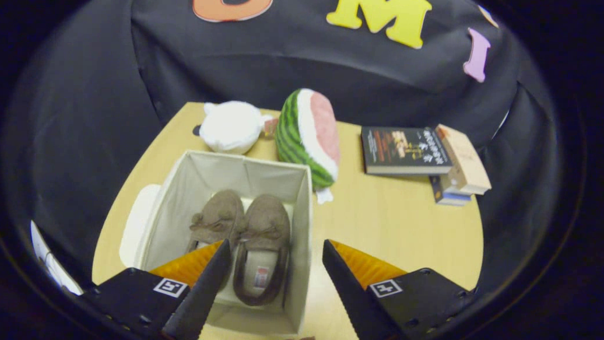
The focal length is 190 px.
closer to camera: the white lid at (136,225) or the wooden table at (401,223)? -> The white lid.
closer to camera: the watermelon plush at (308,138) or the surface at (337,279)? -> The surface at (337,279).
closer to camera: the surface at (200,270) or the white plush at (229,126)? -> The surface at (200,270).
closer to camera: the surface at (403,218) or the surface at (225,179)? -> The surface at (225,179).
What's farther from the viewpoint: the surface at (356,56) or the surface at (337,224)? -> The surface at (356,56).
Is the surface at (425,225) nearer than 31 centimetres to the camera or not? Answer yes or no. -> No.
